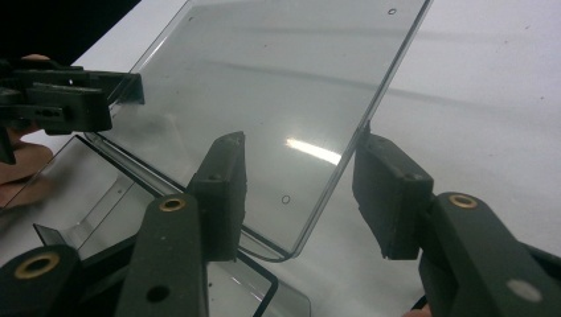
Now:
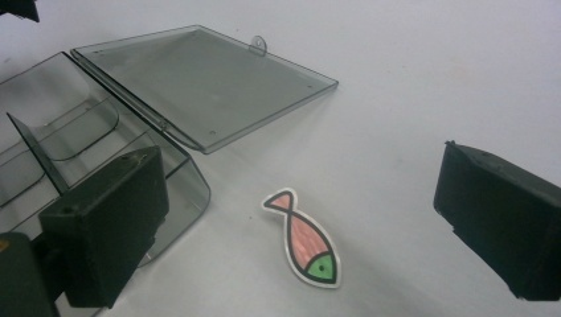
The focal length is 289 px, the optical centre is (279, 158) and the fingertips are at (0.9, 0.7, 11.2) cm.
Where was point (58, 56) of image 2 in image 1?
[73, 141]
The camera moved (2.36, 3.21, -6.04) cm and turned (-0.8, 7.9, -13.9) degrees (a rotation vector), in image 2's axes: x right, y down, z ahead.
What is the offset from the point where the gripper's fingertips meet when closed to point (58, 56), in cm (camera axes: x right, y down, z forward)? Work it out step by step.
In image 1: (73, 141)
Lens distortion: small
With the camera's turn undone = (73, 141) rotated by (0.8, -7.9, 13.9) degrees = (18, 75)
Disparity in x = 18 − 58 = -40 px
Pixels from centre = 18 − 279 = -261 px
Depth = (focal length × move right − pixels from centre × move ahead) / disparity = (289 × 2.36 − (-261) × (-6.04)) / (-40) = (682.04 − 1576.44) / (-40) = -894.4 / (-40) = 22.4 cm
Right of the camera ≈ -17.4 cm
Down from the camera ≈ -8.0 cm
From the fingertips = (right, down, depth) − fingertips = (-17.4, -8.0, 22.4) − (0.9, 0.7, 11.2) = (-18.3, -8.7, 11.2) cm
Is that point where the fingertips would close? no
